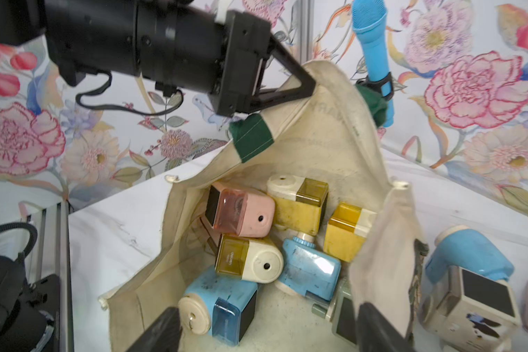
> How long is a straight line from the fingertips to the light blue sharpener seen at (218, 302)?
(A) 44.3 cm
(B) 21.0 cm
B
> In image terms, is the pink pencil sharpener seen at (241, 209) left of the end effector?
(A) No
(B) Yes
B
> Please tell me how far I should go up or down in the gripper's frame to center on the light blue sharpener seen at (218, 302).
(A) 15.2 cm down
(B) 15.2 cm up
A
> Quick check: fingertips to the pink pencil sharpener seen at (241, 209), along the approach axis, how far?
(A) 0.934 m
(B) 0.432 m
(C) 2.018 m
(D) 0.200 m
D
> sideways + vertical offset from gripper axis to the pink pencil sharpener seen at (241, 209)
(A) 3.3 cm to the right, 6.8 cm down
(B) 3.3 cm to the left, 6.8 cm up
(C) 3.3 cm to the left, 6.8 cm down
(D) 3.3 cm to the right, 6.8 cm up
C
